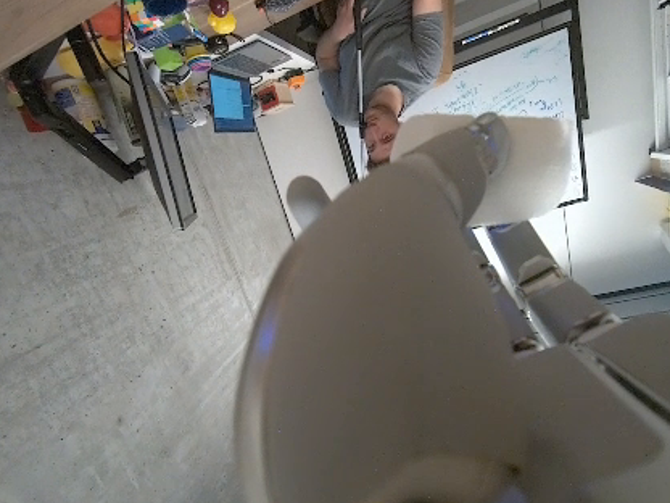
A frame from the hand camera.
(1) Ranking the spot at (x=640, y=218) and the spot at (x=116, y=247) by distance from the camera, which comes out farther?
Solution: the spot at (x=640, y=218)
(2) What distance separates the spot at (x=237, y=147) from the camera?
Solution: 2.23 m
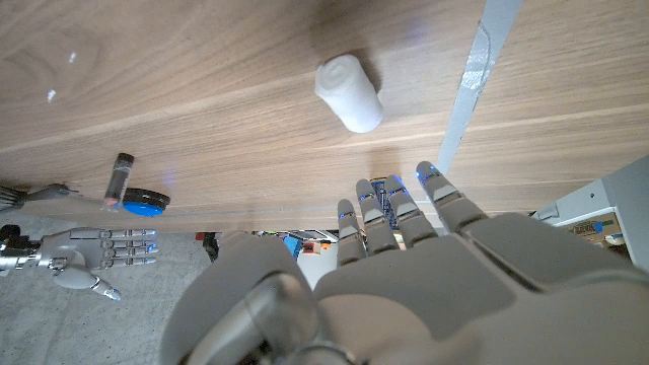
(3) Ranking the spot at (x=164, y=305) and the spot at (x=506, y=118) by distance from the camera, which comes out farther?
Solution: the spot at (x=164, y=305)
(4) What distance separates the spot at (x=464, y=164) from the camera?
Solution: 0.31 m
